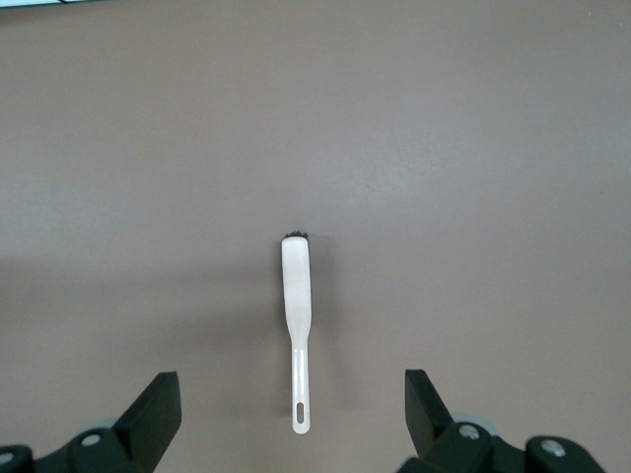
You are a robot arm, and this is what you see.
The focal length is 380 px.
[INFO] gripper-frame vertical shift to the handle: 243 millimeters down
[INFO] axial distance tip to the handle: 368 millimeters
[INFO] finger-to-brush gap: 390 millimeters
